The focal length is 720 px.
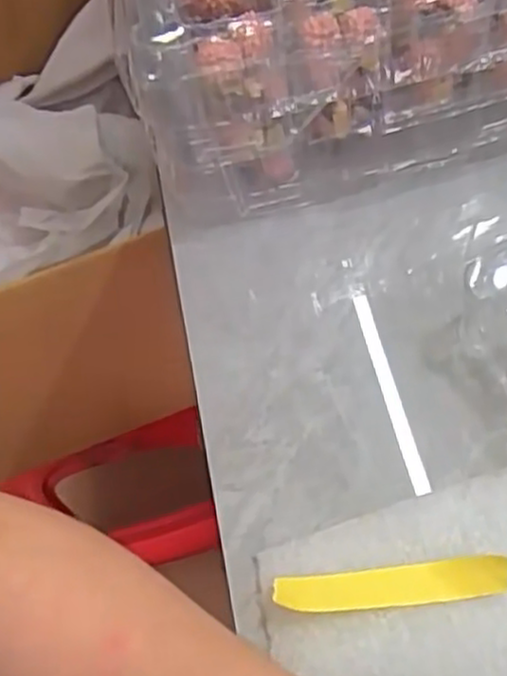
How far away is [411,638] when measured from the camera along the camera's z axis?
0.279 meters

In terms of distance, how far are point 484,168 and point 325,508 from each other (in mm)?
213

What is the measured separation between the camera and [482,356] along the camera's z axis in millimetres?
331

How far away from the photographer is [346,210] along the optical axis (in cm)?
39.3

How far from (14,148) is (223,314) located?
364 millimetres

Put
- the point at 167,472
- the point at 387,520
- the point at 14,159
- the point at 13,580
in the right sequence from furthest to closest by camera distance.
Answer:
1. the point at 167,472
2. the point at 14,159
3. the point at 387,520
4. the point at 13,580

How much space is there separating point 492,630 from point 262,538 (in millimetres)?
100

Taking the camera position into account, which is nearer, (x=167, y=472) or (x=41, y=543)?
(x=41, y=543)

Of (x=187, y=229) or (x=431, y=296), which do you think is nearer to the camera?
(x=431, y=296)

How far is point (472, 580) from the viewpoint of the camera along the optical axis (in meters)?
0.280

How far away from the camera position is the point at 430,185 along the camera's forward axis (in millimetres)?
391

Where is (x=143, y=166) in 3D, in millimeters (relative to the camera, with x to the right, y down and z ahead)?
(-98, -158, 671)

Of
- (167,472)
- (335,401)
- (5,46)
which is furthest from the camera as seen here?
(167,472)

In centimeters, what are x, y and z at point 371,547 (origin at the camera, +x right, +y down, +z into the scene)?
(5.0, 8.6, 29.8)

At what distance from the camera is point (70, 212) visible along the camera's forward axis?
2.168 feet

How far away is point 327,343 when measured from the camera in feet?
1.154

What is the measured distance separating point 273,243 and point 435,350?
4.33 inches

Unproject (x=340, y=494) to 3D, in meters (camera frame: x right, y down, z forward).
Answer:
(0.039, 0.068, 0.316)

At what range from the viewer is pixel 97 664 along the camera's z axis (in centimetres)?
25.3

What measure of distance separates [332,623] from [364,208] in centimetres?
21.4

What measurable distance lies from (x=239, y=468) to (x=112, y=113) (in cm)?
48.4

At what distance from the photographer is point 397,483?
0.310 meters

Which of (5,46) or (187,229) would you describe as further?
(5,46)
